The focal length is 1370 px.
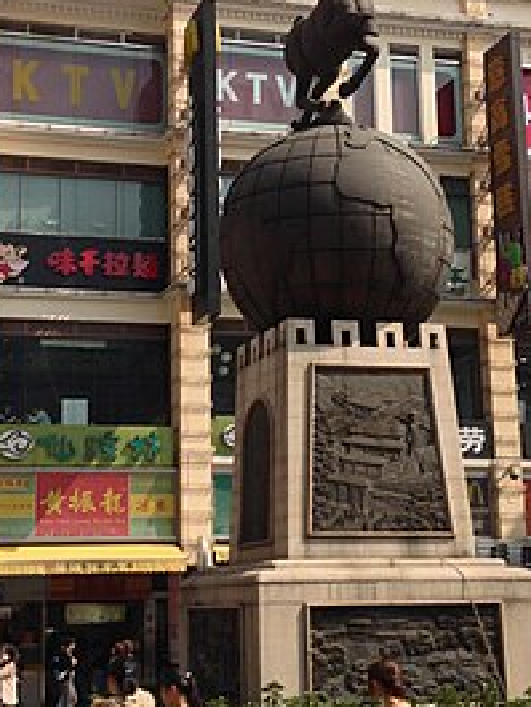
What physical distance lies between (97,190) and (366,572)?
19621 millimetres

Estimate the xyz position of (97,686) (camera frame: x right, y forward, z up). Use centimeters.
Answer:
(-351, 2903, -694)

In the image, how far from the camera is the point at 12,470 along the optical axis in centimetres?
2890

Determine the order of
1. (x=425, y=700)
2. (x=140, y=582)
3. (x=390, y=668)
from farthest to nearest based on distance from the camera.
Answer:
1. (x=140, y=582)
2. (x=425, y=700)
3. (x=390, y=668)

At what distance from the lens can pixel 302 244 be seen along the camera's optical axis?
1397 centimetres

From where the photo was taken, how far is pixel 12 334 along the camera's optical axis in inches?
1185

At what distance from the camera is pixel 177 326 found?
99.9 feet

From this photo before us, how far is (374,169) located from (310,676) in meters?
5.07

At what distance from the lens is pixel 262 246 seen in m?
14.2

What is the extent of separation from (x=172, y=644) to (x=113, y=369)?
6.16 m

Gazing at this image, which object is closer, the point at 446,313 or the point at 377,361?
the point at 377,361

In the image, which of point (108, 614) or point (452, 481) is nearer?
point (452, 481)

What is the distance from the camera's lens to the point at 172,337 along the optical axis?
101 feet

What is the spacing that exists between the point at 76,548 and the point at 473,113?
556 inches

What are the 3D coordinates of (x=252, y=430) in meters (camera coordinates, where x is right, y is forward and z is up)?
(-0.15, 14.94, -0.83)

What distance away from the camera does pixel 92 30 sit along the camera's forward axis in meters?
31.6

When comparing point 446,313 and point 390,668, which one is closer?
point 390,668

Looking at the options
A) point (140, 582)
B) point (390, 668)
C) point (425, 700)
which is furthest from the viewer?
point (140, 582)

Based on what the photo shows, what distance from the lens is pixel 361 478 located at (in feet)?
44.8

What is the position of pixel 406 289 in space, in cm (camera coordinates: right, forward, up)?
(147, 1425, 67)

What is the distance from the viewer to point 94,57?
104ft

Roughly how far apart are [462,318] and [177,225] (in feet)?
23.7

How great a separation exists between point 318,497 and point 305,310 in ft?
6.70
